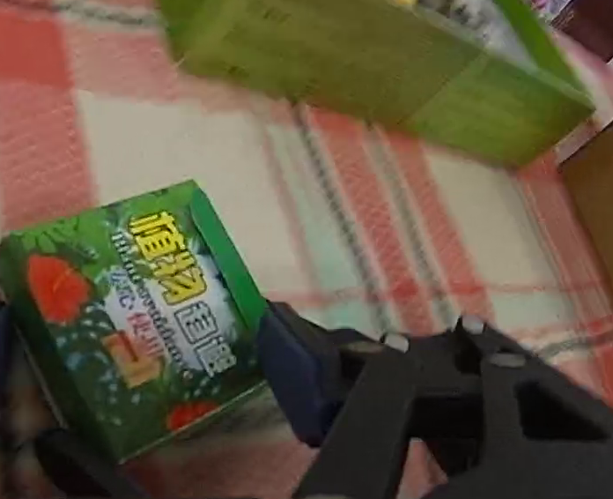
Give the depth of the small green printed box @ 141,319 relative to the camera. -> approx. 15.1 centimeters
Give the depth of the large green open box @ 336,10 relative to the camera. -> approx. 23.9 centimeters
Give the depth of the surface at 489,0 relative to the camera. -> approx. 44.6 centimeters
Give the depth of the surface at 154,251 relative to the camera. -> approx. 15.9 centimeters
Give the depth of the surface at 25,243 relative to the camera. -> approx. 14.1 centimeters
